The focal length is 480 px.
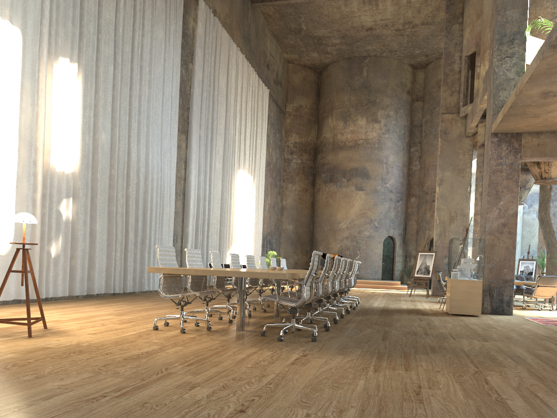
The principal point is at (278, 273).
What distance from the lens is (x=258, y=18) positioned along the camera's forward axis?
65.6 ft

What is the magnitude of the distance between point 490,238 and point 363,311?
3285 millimetres

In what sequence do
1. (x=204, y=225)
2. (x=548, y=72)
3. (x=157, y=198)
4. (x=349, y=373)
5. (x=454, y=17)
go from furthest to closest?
(x=454, y=17) > (x=204, y=225) > (x=157, y=198) > (x=548, y=72) > (x=349, y=373)

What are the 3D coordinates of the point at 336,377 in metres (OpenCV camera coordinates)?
(0.44, 0.79, 3.66)

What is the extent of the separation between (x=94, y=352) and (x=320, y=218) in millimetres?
21912

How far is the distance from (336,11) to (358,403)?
817 inches

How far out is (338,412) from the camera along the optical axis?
2.78 metres

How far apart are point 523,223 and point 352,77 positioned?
11.3 meters

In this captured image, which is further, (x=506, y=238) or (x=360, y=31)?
(x=360, y=31)

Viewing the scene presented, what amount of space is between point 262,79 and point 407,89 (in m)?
8.33

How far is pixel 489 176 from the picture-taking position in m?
10.2

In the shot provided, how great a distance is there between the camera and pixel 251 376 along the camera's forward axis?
140 inches

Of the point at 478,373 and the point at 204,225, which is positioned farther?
the point at 204,225

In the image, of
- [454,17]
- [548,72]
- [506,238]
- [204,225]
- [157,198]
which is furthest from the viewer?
[454,17]

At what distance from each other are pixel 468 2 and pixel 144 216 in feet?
44.6

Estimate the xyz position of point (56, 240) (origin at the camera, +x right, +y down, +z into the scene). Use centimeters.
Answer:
(-404, -60, 872)

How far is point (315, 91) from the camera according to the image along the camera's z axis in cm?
2622

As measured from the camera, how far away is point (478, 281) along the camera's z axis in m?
9.40

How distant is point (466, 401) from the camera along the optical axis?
313cm

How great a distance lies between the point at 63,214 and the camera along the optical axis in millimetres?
8867

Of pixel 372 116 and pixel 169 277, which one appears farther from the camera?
pixel 372 116

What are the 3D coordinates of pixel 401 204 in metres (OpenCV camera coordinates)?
(6.36, -3.59, 24.79)

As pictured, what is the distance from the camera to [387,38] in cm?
2215
